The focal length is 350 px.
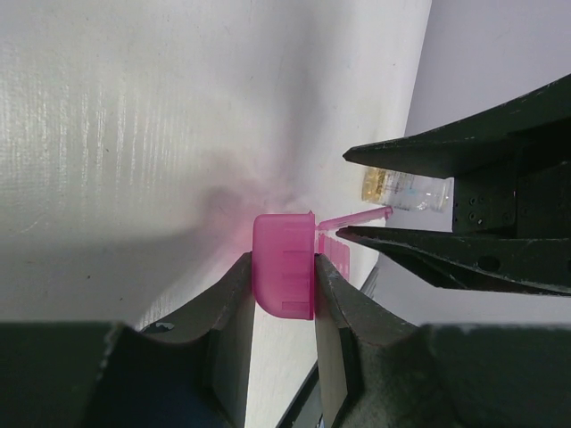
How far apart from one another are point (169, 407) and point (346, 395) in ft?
0.097

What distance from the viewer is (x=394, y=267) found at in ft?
2.626

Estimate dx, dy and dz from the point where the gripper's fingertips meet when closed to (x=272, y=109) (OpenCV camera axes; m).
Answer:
(-0.003, -0.071, 0.017)

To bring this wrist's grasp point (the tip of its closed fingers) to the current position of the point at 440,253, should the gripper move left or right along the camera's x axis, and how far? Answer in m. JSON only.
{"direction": "right", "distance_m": 0.080}

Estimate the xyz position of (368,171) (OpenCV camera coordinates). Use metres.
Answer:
(0.102, -0.060, 0.413)

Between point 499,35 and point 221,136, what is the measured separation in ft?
2.391

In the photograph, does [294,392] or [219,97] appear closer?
[219,97]

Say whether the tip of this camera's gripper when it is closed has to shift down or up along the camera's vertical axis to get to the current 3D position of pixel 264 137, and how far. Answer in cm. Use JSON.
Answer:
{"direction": "up", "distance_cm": 5.7}

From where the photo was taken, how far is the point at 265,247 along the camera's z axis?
128mm

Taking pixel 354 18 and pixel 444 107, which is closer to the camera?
pixel 354 18

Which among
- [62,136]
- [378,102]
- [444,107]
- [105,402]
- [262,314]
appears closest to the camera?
[105,402]

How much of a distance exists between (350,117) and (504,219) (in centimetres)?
15.1

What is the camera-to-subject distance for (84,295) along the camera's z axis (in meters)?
0.093

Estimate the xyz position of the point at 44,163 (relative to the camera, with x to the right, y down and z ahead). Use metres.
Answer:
(-0.051, -0.013, 0.076)

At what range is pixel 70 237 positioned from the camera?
85 mm

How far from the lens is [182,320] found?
7.8 centimetres

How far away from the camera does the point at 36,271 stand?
0.079 m

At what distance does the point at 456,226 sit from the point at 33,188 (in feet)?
0.723

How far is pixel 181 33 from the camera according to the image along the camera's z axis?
0.336ft

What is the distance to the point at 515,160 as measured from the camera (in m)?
0.185

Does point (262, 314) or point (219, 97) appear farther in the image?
point (262, 314)

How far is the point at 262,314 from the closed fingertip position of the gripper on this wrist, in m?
0.074

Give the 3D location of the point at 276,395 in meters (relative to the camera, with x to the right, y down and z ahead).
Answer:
(-0.004, 0.136, 0.276)

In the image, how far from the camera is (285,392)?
0.298 meters

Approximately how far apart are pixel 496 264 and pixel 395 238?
48 millimetres

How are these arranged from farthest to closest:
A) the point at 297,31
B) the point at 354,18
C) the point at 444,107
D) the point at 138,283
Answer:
the point at 444,107, the point at 354,18, the point at 297,31, the point at 138,283

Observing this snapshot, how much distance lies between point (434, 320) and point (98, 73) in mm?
846
